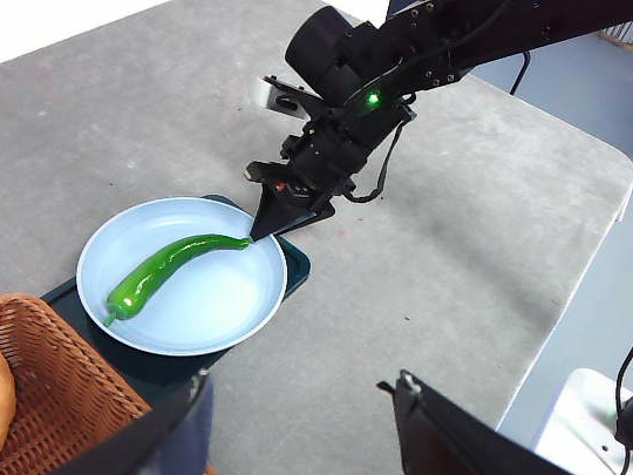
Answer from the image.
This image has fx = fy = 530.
Input: left/right distance from the fingertips to the long glossy green pepper near (128, 298)
A rough figure will do.
Output: Left by 6 inches
Input: left/right distance from the fingertips to the brown wicker basket near (76, 401)
A rough figure will do.
Output: Left by 7 inches
Input: Distance the end effector must still advance to draw level with the long glossy green pepper near (128, 298)? A rough figure will do.
Output: 14 inches
Input: How far up or down in the gripper frame must the TCP shift to be aligned with the brown wicker basket near (76, 401)? A rough figure will do.
Output: Down by 7 inches
Input: Give me the range from the camera to the brown wicker basket near (76, 401). A rough figure will do.
Output: 17 inches
